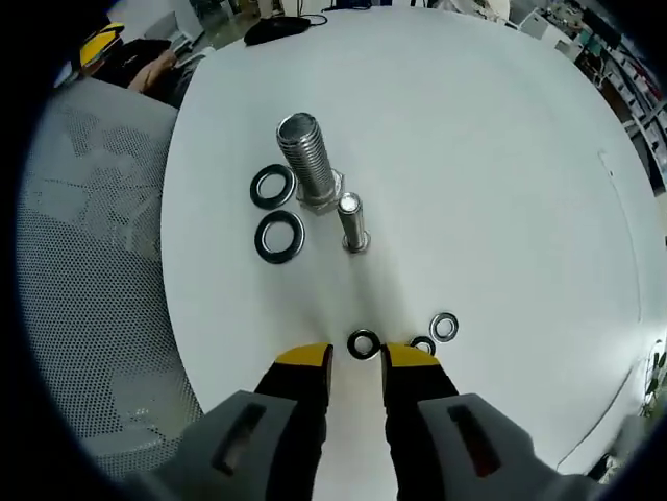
The range from the camera to the spot at (395, 336) is 12.2 cm.
Along the camera's viewing axis, the spot at (348, 306) is 12.8 cm out.
When the spot at (469, 203) and the spot at (357, 405) are compared by camera distance, the farther is the spot at (469, 203).
